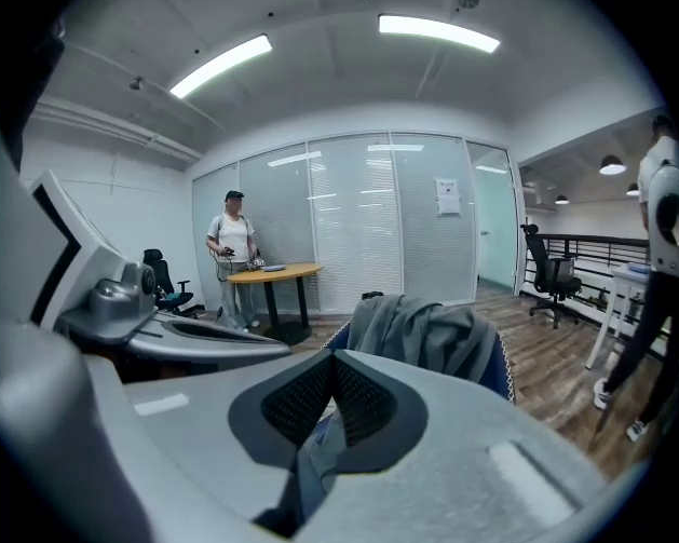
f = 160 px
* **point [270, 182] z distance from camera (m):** 1.95
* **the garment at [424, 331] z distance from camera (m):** 0.25
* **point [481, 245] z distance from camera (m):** 2.23
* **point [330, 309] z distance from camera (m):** 2.18
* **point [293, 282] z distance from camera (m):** 2.16
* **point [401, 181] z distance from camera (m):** 1.81
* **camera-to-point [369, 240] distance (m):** 1.97
